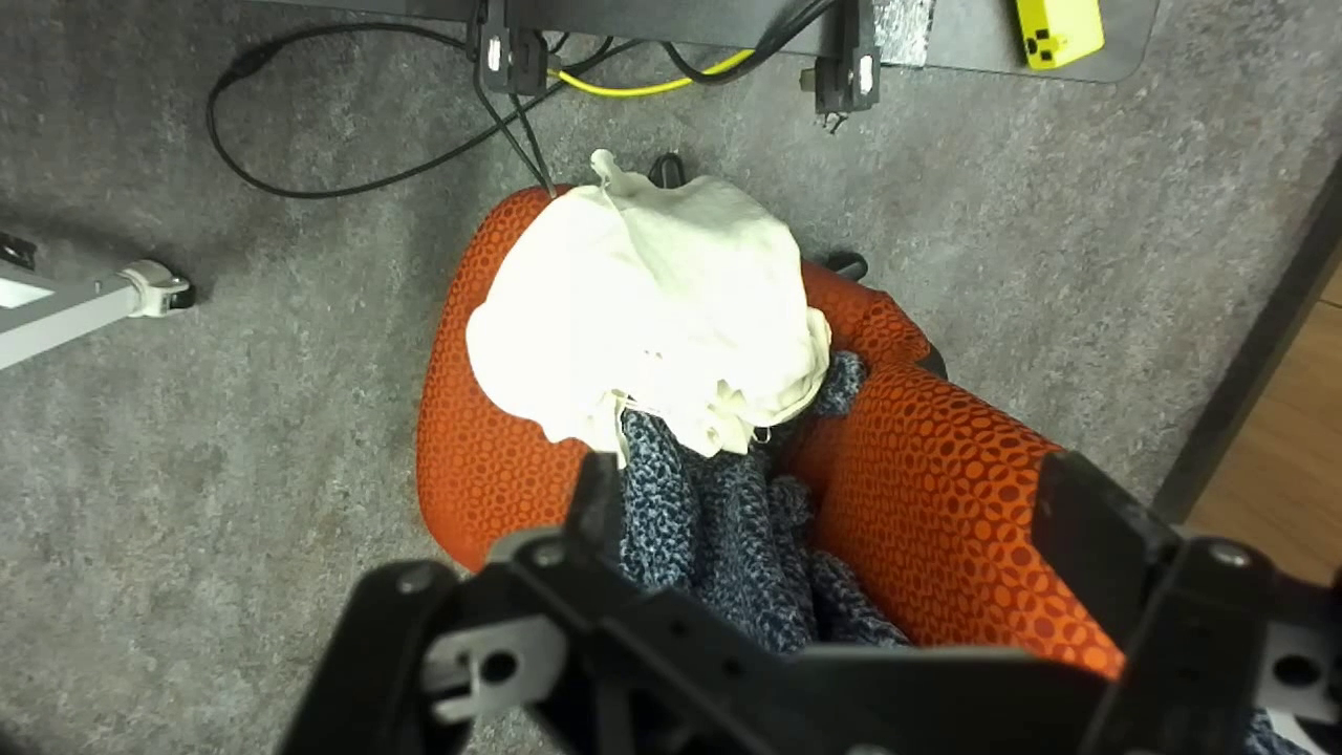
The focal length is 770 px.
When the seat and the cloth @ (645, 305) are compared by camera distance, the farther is the cloth.
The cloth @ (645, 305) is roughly 34.5 centimeters across.
